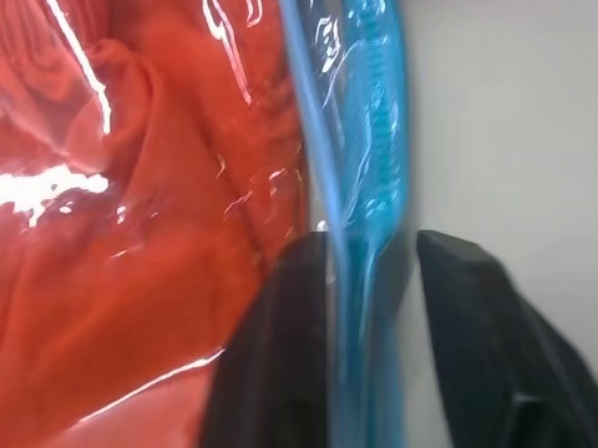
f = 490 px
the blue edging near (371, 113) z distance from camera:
104 mm
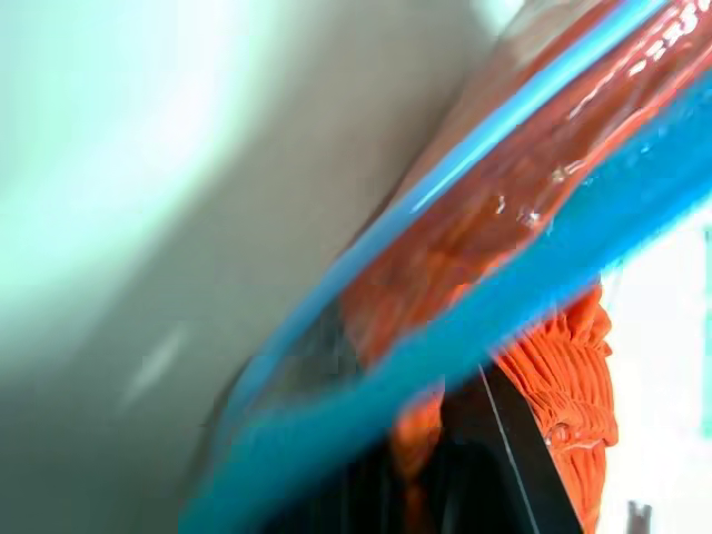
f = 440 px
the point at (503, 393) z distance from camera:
67 mm
